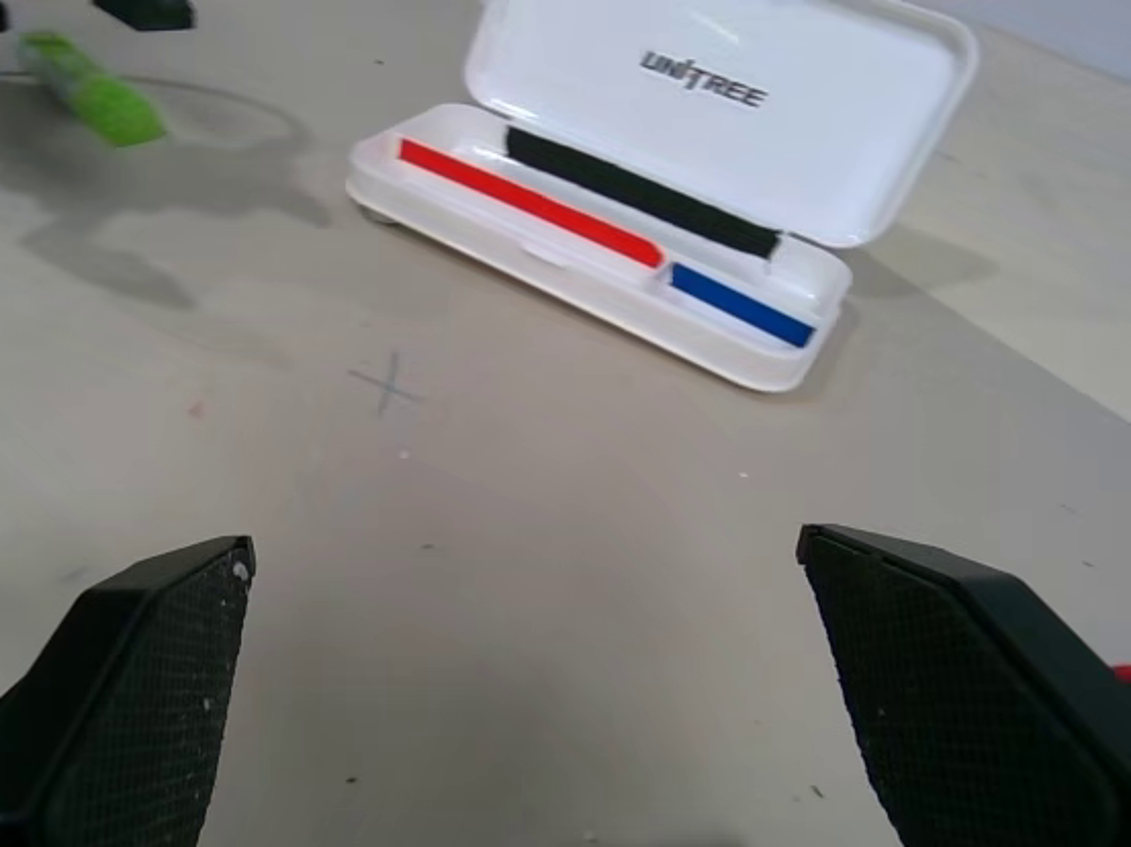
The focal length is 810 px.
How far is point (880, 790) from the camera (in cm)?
8.3
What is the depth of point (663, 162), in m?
0.34
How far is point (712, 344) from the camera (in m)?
0.28
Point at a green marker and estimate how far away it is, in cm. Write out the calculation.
Location: (95, 93)
Edge pixels: (72, 114), (105, 70)
Span in pixels = sqrt((105 - 72)**2 + (114 - 70)**2) = 55 px
Physical span ~ 2.4 cm
Distance from the camera = focal length * physical span / span in pixels = 810 * 2.4 / 55 = 35.3 cm
